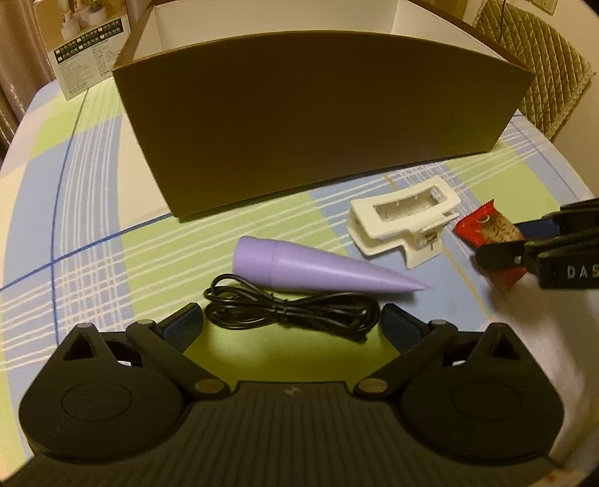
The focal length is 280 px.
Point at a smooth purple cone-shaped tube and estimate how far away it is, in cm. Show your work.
Location: (275, 264)
Edges: (233, 259), (421, 282)
Size in pixels = √((421 − 233)² + (282 − 259)²) = 189 px
Physical size ≈ 10.5 cm
Depth = focal length × physical size / size in pixels = 280 × 10.5 / 189 = 15.6 cm
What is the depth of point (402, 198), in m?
0.177
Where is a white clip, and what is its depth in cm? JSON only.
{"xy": [408, 218], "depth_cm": 16.9}
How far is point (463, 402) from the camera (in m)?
0.047
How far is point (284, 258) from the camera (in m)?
0.150
